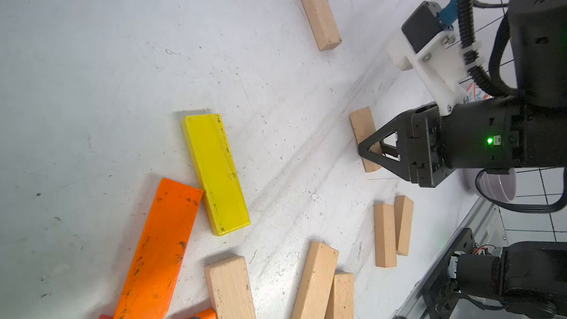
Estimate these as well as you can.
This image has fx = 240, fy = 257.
How big is the yellow block located at (x=203, y=128) along its longest side? A rough figure will do. Write numbers in words.
=> eighty-eight millimetres
How wide is the yellow block located at (x=203, y=128), so I know how far to open the claw? A rough figure will do. Write numbers in words.
=> thirty millimetres
Find the depth of the yellow block located at (x=203, y=128). A rough figure will do. Write numbers in words.
=> one hundred eighty-four millimetres
